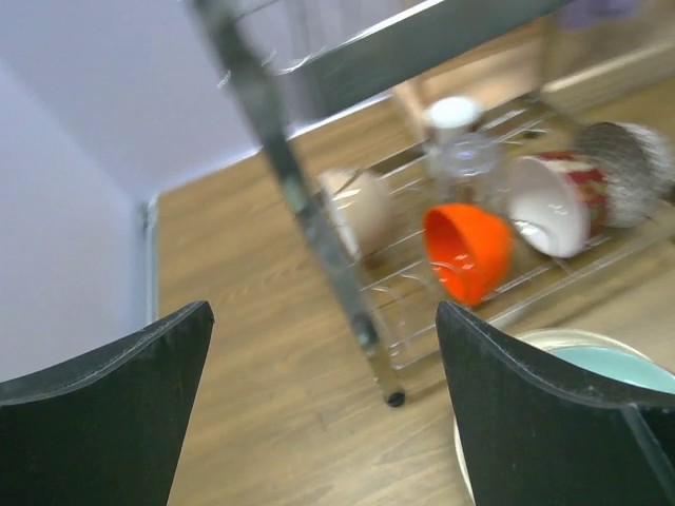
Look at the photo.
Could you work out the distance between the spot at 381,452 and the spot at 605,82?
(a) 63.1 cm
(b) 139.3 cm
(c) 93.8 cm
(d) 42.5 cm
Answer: (a)
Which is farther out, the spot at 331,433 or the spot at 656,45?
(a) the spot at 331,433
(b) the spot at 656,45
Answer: (b)
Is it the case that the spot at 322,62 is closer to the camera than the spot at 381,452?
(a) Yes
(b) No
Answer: (a)
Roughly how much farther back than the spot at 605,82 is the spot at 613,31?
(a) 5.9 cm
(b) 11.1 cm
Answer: (b)
